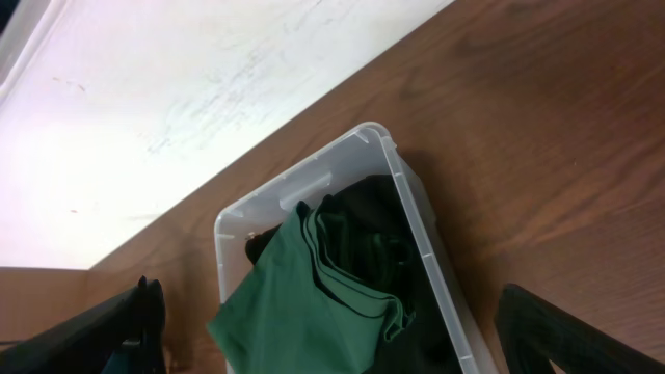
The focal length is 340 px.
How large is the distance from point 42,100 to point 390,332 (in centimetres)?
54.0

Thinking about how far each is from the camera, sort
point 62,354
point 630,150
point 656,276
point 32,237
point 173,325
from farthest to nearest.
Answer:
point 32,237 > point 173,325 > point 630,150 > point 656,276 > point 62,354

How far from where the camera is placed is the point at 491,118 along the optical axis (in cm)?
40.8

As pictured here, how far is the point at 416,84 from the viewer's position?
0.482 m

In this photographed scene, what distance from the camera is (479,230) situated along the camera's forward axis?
15.26 inches

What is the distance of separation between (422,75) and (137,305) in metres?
0.475

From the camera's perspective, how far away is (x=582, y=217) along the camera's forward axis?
13.12 inches

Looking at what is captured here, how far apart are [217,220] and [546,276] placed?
1.310ft

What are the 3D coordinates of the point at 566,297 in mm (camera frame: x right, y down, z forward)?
(232, 110, 326)

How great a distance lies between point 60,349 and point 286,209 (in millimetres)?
398

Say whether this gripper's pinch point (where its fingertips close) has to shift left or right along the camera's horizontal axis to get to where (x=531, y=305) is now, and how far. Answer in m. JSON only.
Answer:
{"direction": "right", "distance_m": 0.049}

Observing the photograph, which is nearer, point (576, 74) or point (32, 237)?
point (576, 74)

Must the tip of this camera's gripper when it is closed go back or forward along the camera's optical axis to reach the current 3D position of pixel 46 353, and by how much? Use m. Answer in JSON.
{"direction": "back", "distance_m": 0.037}

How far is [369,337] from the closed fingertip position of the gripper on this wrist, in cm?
24.4

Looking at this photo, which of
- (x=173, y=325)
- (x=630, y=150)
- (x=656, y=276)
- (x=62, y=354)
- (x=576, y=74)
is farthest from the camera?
(x=173, y=325)

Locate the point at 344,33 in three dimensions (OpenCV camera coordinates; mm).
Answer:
(22, -219, 486)

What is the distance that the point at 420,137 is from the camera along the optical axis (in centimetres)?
45.9

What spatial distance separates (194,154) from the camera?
0.645 metres

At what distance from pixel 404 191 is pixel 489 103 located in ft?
0.620

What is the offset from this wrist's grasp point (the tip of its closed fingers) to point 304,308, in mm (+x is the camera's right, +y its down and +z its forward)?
(-25, 91, 250)

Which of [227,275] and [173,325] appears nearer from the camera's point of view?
[227,275]

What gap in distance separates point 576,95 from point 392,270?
0.275 m

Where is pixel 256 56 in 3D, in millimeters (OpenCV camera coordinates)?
(-105, -185, 483)

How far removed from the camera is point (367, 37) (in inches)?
19.80

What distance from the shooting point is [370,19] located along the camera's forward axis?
1.559 feet

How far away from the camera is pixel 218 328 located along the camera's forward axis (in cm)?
38.1

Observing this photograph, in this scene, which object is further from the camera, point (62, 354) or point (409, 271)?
point (409, 271)
